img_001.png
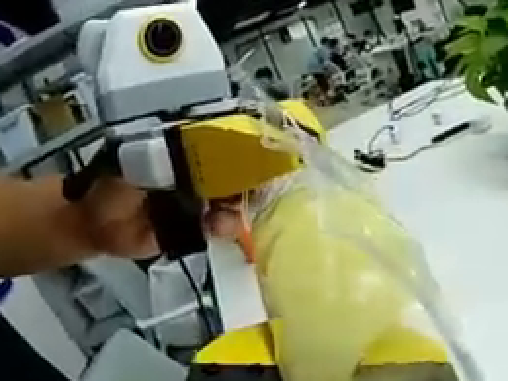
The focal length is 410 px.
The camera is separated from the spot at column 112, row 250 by 30.7cm.
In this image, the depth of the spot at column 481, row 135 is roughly 86.5cm.
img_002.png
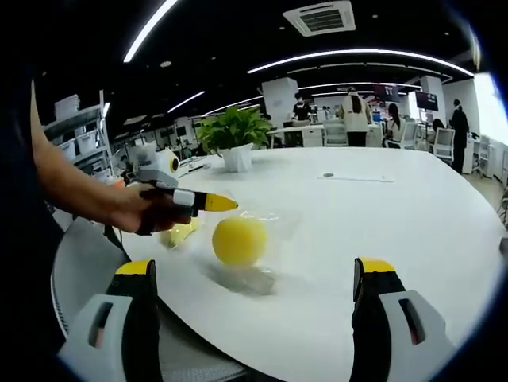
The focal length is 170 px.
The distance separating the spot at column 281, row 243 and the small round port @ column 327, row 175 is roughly 38.3cm.
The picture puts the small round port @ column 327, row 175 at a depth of 58.6cm.
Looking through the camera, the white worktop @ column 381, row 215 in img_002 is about 30.1cm away.
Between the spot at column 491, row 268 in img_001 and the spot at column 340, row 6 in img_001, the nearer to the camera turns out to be the spot at column 491, row 268 in img_001.
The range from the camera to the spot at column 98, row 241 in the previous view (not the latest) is 30.7cm.
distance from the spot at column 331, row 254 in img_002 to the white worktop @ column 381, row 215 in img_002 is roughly 17.5cm
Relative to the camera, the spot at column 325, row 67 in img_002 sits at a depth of 395.7cm.
